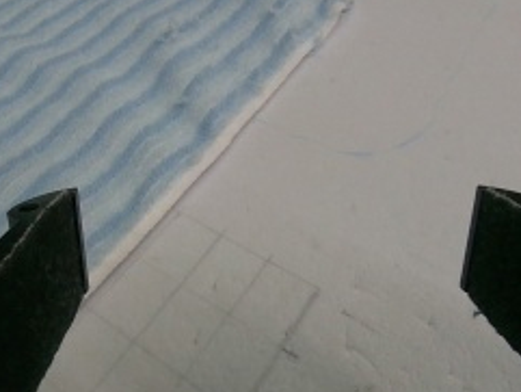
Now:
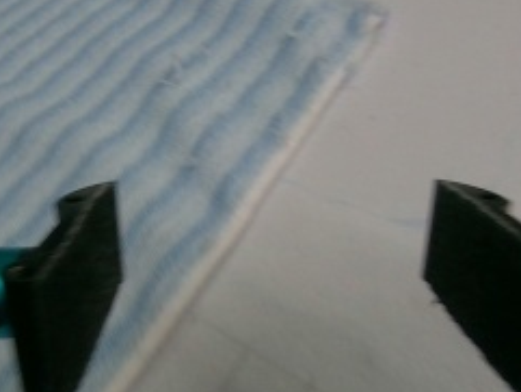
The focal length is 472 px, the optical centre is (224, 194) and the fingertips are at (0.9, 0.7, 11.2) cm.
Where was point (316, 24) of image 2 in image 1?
[292, 5]
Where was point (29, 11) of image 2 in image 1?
out of view
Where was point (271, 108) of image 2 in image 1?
[250, 66]
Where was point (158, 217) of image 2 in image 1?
[153, 138]
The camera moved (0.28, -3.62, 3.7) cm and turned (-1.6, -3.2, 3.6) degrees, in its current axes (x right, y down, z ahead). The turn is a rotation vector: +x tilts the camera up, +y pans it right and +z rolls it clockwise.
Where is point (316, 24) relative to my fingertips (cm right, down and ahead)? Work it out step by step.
In image 1: (292, 5)
Lens distortion: small
Without the rotation = (292, 5) rotated by (1.6, 3.2, -3.6) degrees = (307, -17)
Shift in y = -17 - 24 = -41 px
Pixels from centre = -17 - 194 = -211 px
Depth = (focal length * move down - pixels from centre * move ahead) / shift = (472 * (-3.62) - (-211) * 3.7) / (-41) = (-1708.64 - (-780.7)) / (-41) = -927.94 / (-41) = 22.6 cm
Right of the camera = (x - centre x) * depth / focal length = (316 - 224) * 22.6 / 472 = 4.4 cm
Down from the camera = (y - centre y) * depth / focal length = (24 - 194) * 22.6 / 472 = -8.1 cm
From the fingertips = (right, down, depth) - fingertips = (4.4, -8.1, 22.6) - (0.9, 0.7, 11.2) = (3.5, -8.8, 11.4) cm
Between the fingers? no
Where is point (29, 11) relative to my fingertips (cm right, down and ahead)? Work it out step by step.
In image 1: out of view, so can't triangulate
Depth by eye: about 27.3 cm
Right of the camera = (x - centre x) * depth / focal length = (29 - 224) * 27.3 / 472 = -11.3 cm
Down from the camera = (y - centre y) * depth / focal length = (11 - 194) * 27.3 / 472 = -10.6 cm
From the fingertips = (right, down, depth) - fingertips = (-11.3, -10.6, 27.3) - (0.9, 0.7, 11.2) = (-12.2, -11.3, 16.1) cm
Between the fingers? no
